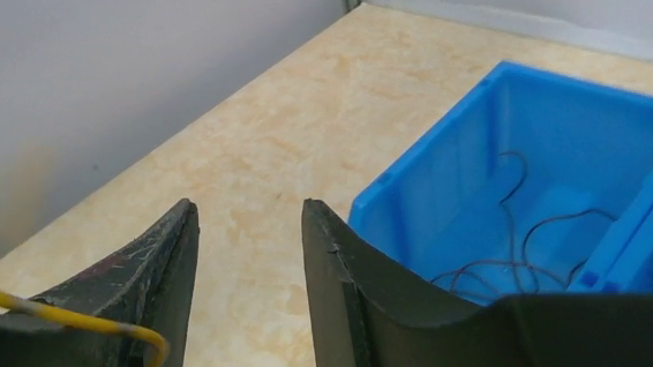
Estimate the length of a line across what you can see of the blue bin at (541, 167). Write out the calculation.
Physical span: about 15.3 cm
Opposite edges: (447, 115), (629, 238)
Span in the image = sqrt((629 - 447)^2 + (238 - 115)^2) = 220 px
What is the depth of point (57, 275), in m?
0.544
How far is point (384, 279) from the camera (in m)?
0.085
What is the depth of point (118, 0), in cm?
62.7
